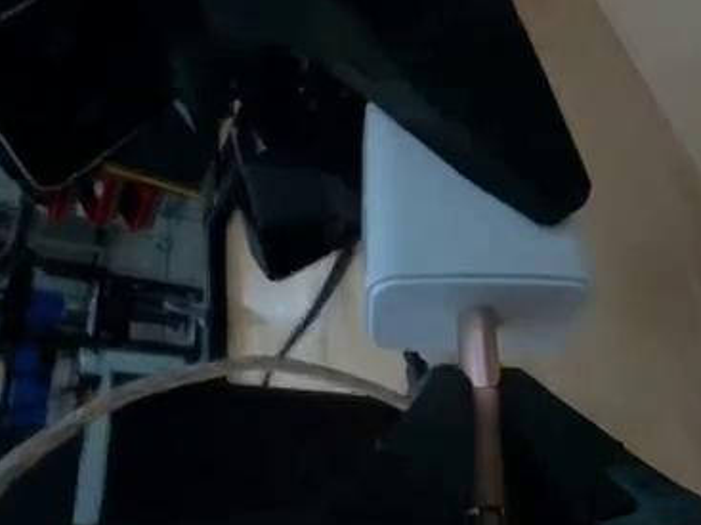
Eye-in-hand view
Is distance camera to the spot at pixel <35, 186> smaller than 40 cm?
Yes.
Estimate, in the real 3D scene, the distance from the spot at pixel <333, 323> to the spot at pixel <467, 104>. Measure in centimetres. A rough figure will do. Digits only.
32
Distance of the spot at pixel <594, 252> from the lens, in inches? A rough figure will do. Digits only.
9
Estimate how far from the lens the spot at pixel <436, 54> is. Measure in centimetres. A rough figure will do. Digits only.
11
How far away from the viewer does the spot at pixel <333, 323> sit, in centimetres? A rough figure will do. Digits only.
42
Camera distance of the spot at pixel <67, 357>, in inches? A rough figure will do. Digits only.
139
